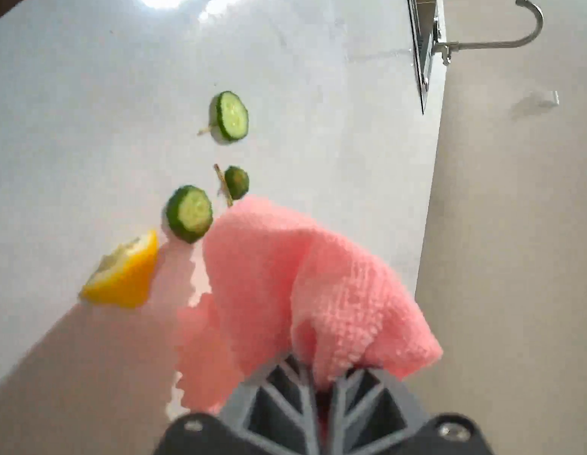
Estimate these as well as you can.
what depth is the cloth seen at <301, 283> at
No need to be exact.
Around 114 mm.
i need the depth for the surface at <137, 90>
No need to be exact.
164 mm from the camera.
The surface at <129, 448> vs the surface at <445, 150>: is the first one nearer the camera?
yes
